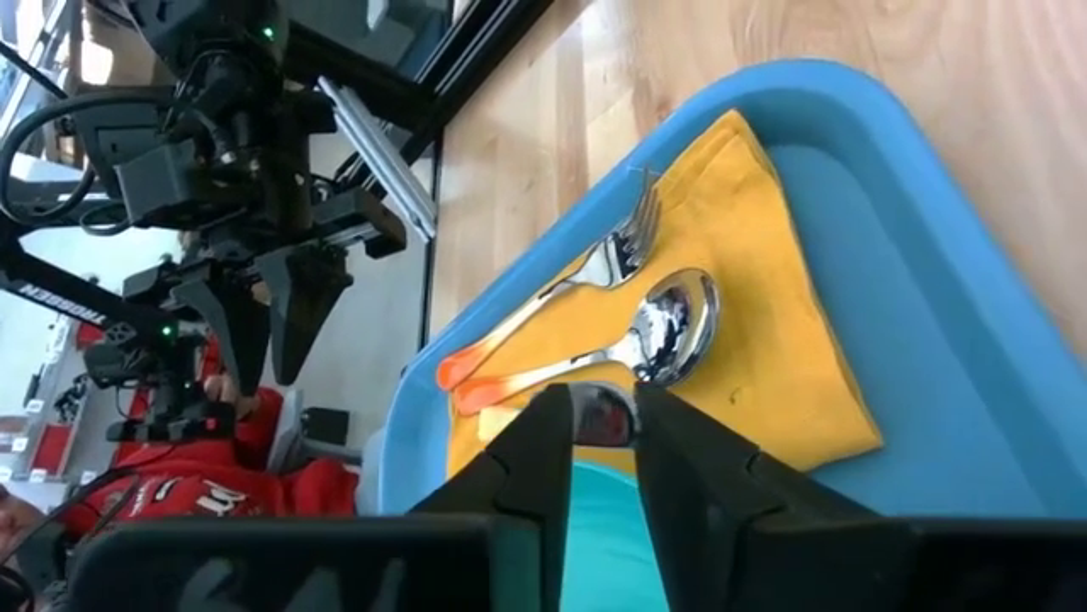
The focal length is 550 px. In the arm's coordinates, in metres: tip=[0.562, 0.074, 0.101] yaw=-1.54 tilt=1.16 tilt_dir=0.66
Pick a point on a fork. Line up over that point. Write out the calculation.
Fork: pixel (615, 247)
Going straight down, the gripper lands at: (817, 453)
Gap right in the picture ≈ -0.063 m
Gap up in the picture ≈ 0.098 m
Picture right, in the arm's axes = (cos(yaw), sin(yaw)) = (cos(-1.54), sin(-1.54)) = (0.031, -1.000)
Picture up, in the arm's axes = (-sin(yaw), cos(yaw)) = (1.000, 0.031)
Move = gap right × picture right + gap up × picture up = -0.063 × (0.031, -1.000) + 0.098 × (1.000, 0.031) = (0.096, 0.066) m
New position = tip + move = (0.562, 0.074) + (0.096, 0.066) = (0.658, 0.140) m
Distance to move = √(0.096² + 0.066²) = 0.116 m
Lined up to begin with (within 0.02 m)? 0.116 ≥ 0.02, so no
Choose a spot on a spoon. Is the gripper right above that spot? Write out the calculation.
Spoon: pixel (666, 332)
Going straight down, the gripper lands at: (817, 453)
Gap right in the picture ≈ -0.034 m
Gap up in the picture ≈ 0.044 m
Picture right, in the arm's axes = (cos(yaw), sin(yaw)) = (cos(-1.54), sin(-1.54)) = (0.031, -1.000)
Picture up, in the arm's axes = (-sin(yaw), cos(yaw)) = (1.000, 0.031)
Move = gap right × picture right + gap up × picture up = -0.034 × (0.031, -1.000) + 0.044 × (1.000, 0.031) = (0.043, 0.035) m
New position = tip + move = (0.562, 0.074) + (0.043, 0.035) = (0.605, 0.109) m
Distance to move = √(0.043² + 0.035²) = 0.055 m
Lined up (within 0.02 m)? 0.055 ≥ 0.02, so no
